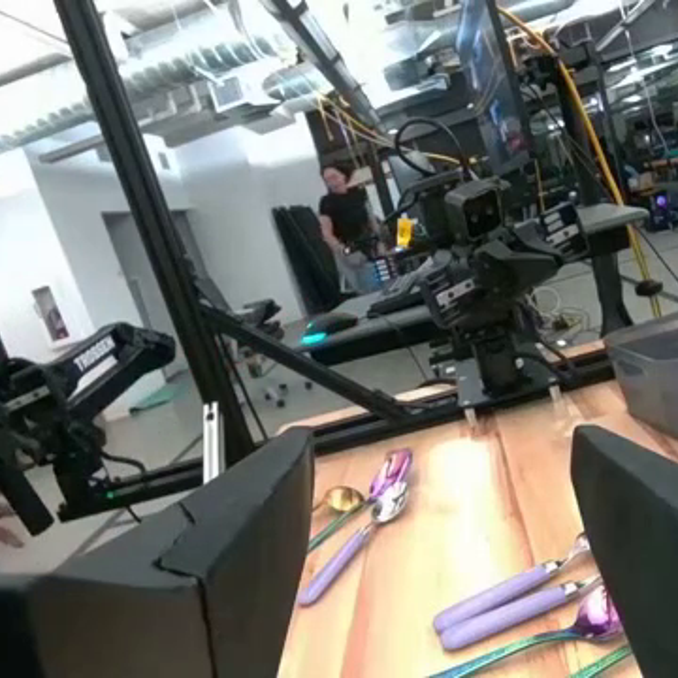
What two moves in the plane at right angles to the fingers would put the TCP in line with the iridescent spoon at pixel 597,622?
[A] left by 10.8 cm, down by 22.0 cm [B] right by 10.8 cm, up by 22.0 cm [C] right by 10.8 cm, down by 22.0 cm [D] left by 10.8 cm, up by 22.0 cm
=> C
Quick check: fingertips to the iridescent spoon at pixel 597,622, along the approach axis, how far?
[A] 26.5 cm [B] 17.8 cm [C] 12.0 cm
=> B
